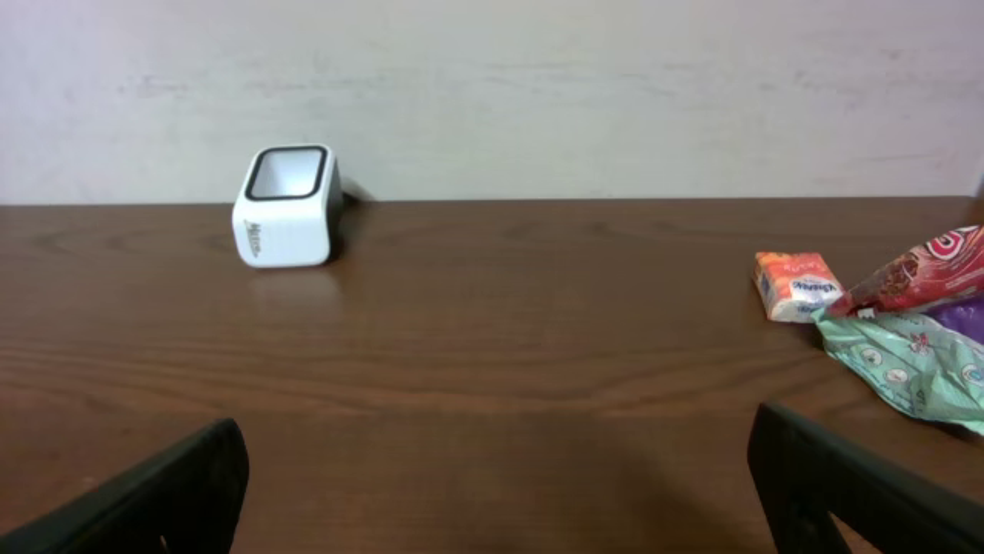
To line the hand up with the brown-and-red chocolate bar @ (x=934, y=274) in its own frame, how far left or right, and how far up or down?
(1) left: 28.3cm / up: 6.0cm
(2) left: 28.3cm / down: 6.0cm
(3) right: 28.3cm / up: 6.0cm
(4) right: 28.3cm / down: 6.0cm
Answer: (4) right: 28.3cm / down: 6.0cm
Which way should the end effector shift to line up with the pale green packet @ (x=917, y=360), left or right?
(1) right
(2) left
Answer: (1) right
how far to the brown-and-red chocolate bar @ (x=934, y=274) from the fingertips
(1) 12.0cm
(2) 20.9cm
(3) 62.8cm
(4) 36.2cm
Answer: (4) 36.2cm
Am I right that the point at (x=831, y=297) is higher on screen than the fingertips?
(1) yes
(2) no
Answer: (1) yes
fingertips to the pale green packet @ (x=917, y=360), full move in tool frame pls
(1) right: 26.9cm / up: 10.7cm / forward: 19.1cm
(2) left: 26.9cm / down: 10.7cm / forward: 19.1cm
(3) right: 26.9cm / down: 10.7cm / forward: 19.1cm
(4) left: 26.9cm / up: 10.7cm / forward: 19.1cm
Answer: (3) right: 26.9cm / down: 10.7cm / forward: 19.1cm
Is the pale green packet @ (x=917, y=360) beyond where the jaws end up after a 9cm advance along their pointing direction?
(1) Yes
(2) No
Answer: (1) Yes
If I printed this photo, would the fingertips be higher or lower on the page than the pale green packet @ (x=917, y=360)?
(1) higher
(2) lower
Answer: (2) lower
